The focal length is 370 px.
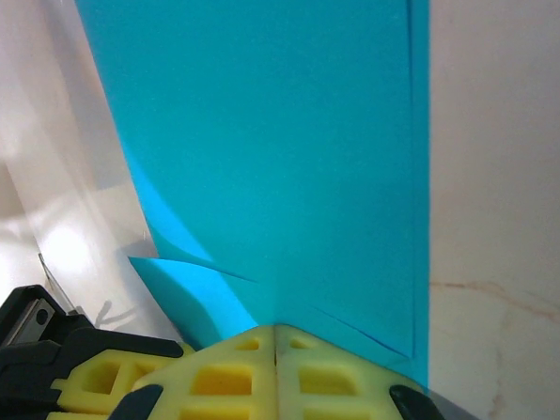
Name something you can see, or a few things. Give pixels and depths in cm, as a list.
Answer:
- paper [283, 128]: 6.8 cm

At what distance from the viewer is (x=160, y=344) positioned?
5.05 inches

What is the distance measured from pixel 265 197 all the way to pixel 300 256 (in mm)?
15

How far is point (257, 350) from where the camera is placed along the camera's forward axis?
77 millimetres

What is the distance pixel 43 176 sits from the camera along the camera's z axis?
1.020 feet

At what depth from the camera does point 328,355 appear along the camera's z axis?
74mm

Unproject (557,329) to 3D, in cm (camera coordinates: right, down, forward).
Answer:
(3.3, 1.4, 4.4)

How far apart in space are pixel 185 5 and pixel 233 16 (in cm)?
1.6

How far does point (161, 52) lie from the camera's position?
0.296 ft

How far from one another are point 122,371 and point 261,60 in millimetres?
106

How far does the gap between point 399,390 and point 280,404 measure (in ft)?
0.067

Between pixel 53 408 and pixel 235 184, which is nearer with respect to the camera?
pixel 235 184

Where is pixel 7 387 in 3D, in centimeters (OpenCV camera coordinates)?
(-8.3, 5.4, 10.9)

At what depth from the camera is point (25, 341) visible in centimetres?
13.5

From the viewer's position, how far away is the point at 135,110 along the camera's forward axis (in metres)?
0.112

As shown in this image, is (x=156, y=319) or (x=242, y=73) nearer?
(x=242, y=73)

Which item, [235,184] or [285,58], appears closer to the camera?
[285,58]

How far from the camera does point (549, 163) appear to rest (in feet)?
0.130
